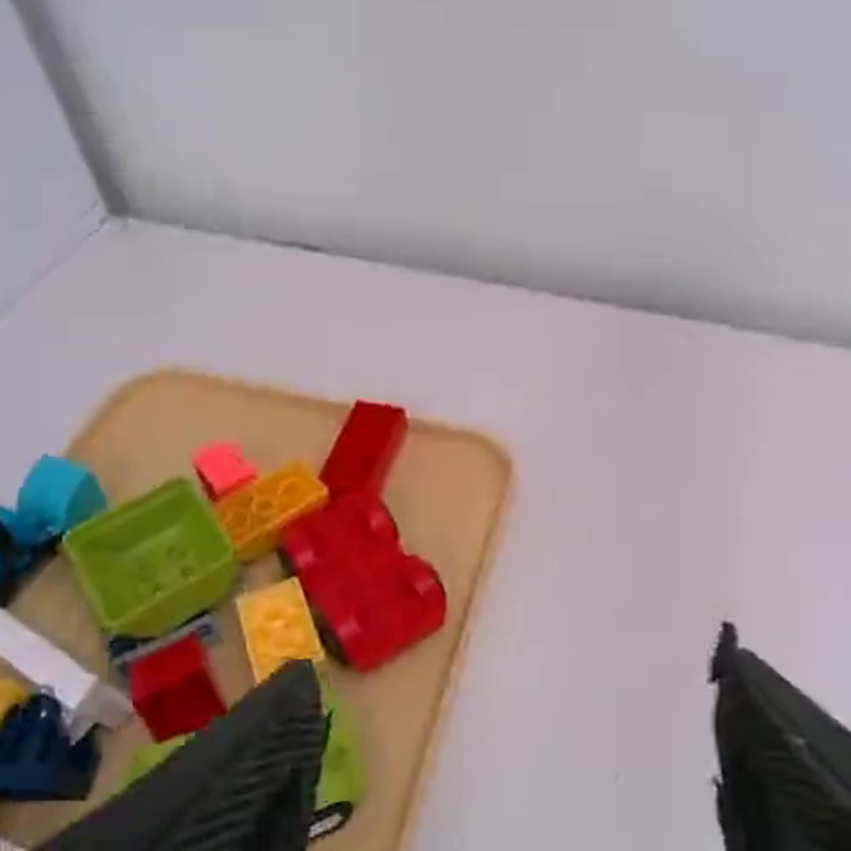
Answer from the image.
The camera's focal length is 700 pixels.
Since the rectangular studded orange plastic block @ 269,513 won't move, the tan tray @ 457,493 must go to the left in the image to meet it.
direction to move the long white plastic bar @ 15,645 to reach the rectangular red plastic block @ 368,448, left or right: right
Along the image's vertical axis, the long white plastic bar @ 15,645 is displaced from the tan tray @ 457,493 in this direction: down.
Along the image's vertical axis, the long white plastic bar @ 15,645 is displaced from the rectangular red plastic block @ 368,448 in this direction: down.
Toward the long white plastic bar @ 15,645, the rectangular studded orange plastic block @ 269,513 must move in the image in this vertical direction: down.
